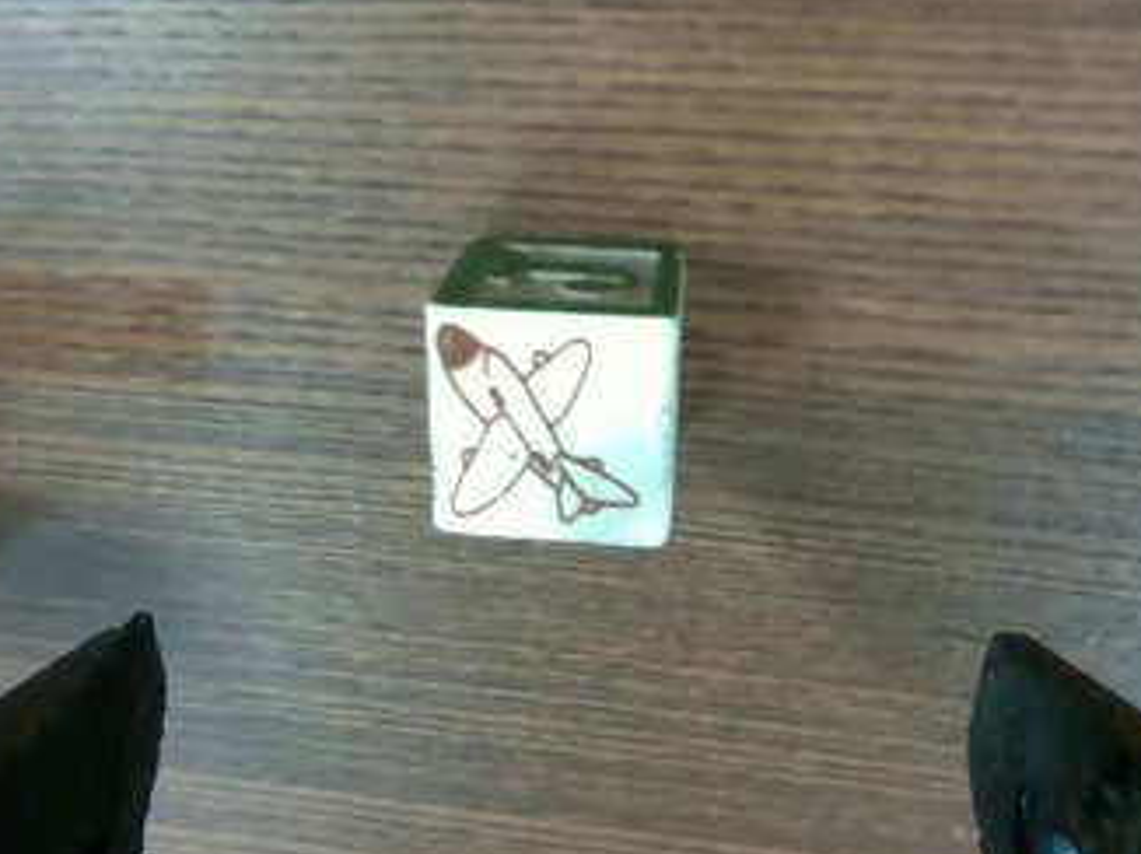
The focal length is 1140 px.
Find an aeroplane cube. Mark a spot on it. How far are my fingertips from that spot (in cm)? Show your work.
Where the fingertips would meet: pixel (564, 687), depth ≈ 9.5 cm
Aeroplane cube: pixel (558, 309), depth ≈ 13.2 cm
Forward = object depth - fingertip depth = 13.2 - 9.5 = 3.7 cm
Right of the fingertips ≈ -0.1 cm
Down from the fingertips ≈ -3.0 cm
Straight-line distance = √(forward² + right² + down²) = √(3.7² + (-0.1)² + (-3.0)²) = 4.8 cm
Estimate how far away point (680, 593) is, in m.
0.175
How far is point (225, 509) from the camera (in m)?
0.181
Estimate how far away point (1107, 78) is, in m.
0.144
